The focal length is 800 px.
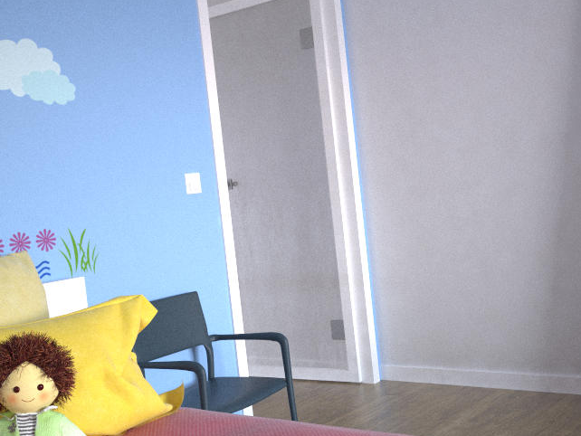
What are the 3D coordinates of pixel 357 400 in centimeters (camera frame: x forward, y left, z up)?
(378, -32, -86)

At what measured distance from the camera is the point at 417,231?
393 cm

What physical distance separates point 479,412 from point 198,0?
81.5 inches

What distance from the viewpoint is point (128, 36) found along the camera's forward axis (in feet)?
9.69

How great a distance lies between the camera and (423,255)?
154 inches

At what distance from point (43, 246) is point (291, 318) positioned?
6.33 feet

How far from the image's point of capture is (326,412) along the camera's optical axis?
363cm

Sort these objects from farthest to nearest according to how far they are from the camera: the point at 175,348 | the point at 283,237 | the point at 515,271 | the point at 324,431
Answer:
the point at 283,237
the point at 515,271
the point at 175,348
the point at 324,431

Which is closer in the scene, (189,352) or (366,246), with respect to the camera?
(189,352)

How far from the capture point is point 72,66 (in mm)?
2753

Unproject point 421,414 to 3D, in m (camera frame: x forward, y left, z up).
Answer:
(3.44, -0.56, -0.85)

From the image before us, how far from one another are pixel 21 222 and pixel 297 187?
6.20ft

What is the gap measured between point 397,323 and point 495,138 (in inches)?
41.4

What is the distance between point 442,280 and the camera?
3870mm

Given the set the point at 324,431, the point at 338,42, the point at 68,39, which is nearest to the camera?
the point at 324,431

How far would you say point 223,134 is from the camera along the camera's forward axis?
4.45 meters

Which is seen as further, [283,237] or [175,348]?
[283,237]

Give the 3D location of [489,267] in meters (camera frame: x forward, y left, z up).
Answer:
(3.72, -0.92, -0.23)

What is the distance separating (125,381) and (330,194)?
232cm

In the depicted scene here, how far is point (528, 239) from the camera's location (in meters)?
3.59

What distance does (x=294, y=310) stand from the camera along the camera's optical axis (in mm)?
4287

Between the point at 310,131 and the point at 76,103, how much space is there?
5.30 feet

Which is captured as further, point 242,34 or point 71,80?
point 242,34
